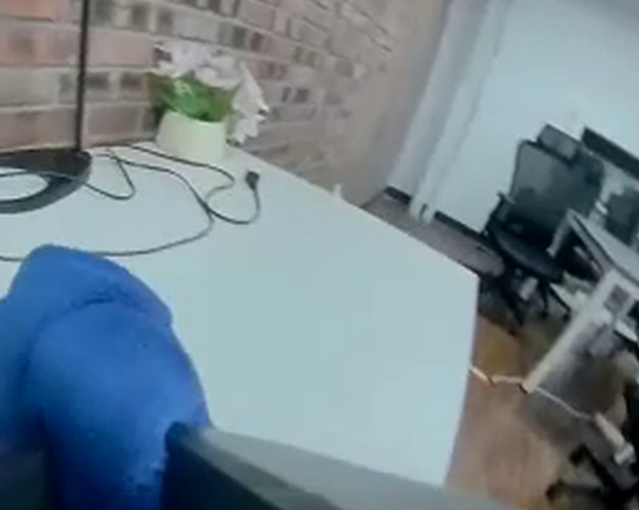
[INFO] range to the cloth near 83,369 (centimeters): 7.9
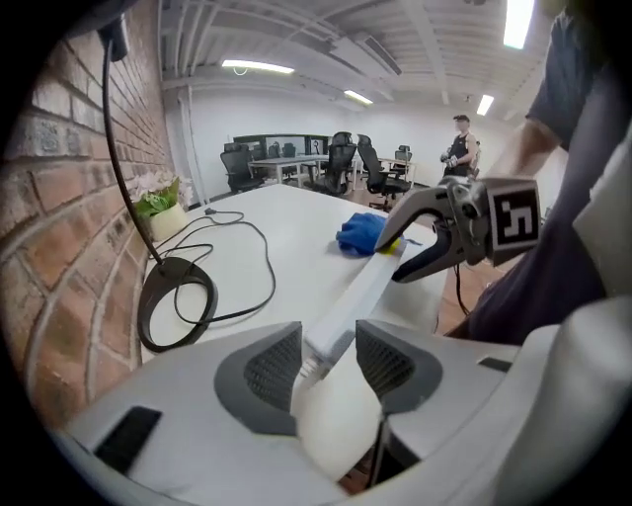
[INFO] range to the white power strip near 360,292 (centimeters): 13.8
